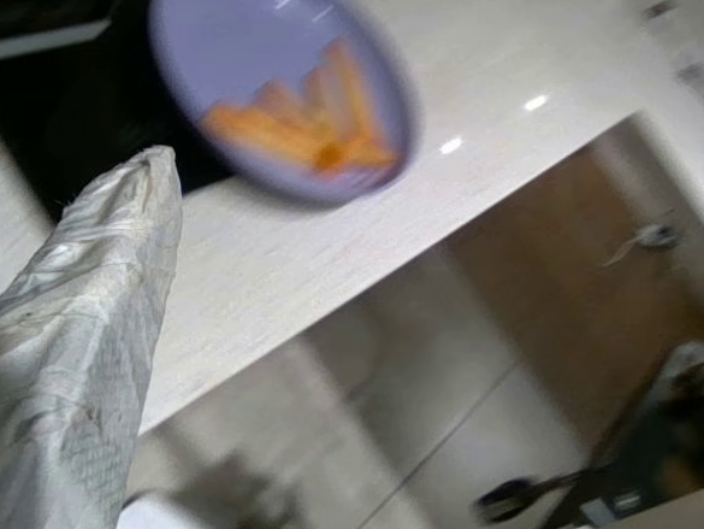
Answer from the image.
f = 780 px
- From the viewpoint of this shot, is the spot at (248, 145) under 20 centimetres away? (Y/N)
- N
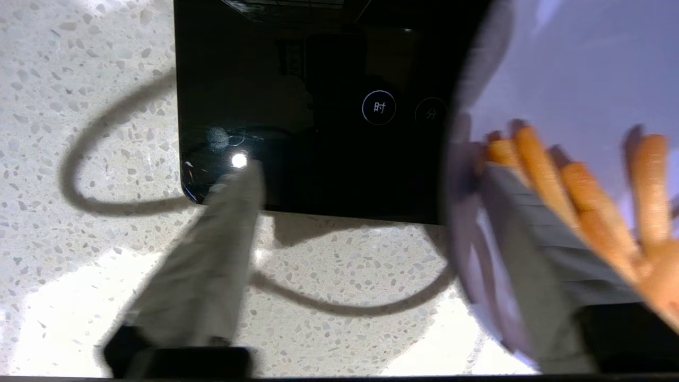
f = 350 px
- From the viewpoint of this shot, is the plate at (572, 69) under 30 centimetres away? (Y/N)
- Y
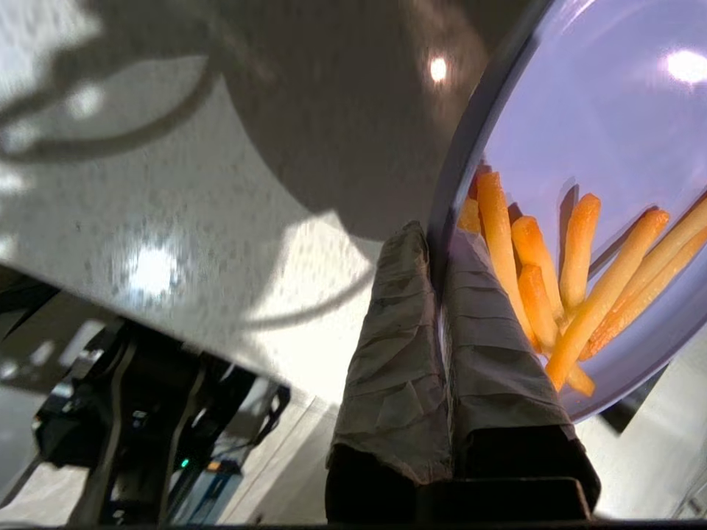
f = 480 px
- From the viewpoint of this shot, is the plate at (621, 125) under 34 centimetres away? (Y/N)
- Y
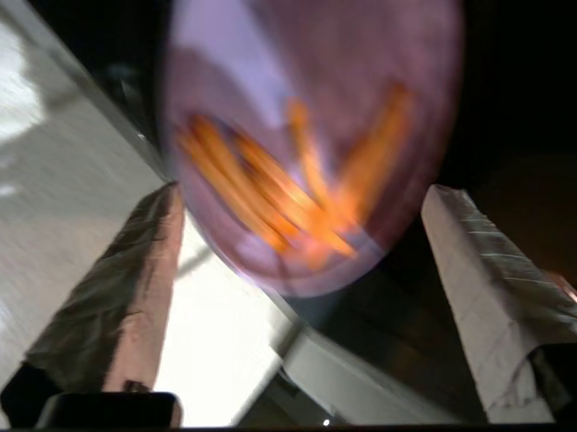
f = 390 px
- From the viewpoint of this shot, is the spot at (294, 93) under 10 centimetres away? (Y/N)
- N
